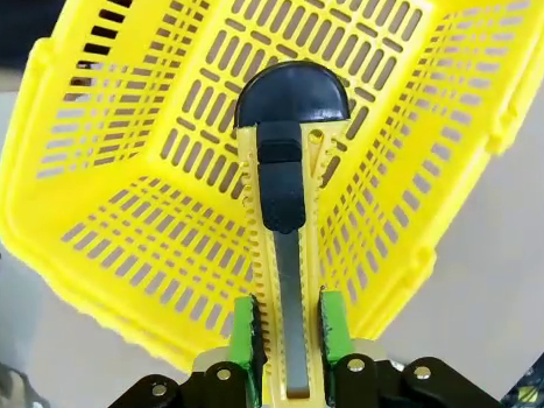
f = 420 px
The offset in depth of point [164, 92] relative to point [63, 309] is -0.117 meters.
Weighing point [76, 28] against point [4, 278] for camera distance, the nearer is point [76, 28].
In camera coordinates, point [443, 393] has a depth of 0.090 meters.
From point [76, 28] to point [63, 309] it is 0.399 meters.
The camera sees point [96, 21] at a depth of 0.233 meters.
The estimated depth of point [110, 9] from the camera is 0.237 meters.
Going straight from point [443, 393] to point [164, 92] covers 0.356 meters.
